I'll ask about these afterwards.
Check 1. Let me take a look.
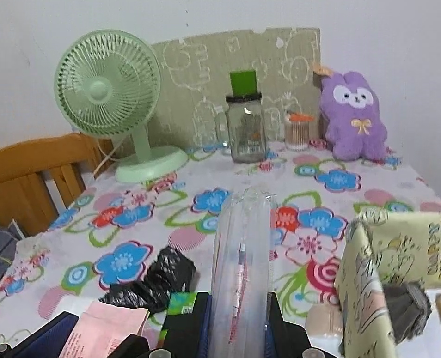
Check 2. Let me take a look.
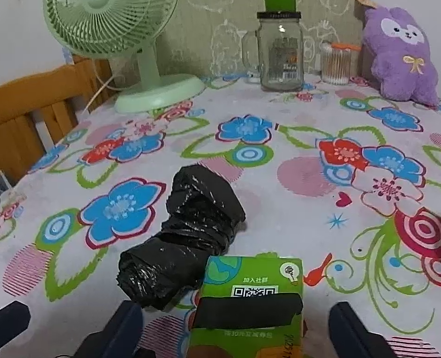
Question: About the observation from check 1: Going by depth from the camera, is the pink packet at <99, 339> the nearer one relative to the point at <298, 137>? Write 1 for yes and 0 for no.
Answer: 1

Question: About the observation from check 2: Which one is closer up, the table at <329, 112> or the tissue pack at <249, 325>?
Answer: The tissue pack

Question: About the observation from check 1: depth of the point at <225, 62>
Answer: About 64.2 cm

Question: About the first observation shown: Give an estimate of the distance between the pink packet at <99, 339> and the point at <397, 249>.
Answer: About 23.1 cm

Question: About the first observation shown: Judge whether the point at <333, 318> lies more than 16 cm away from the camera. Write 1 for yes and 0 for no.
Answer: 1

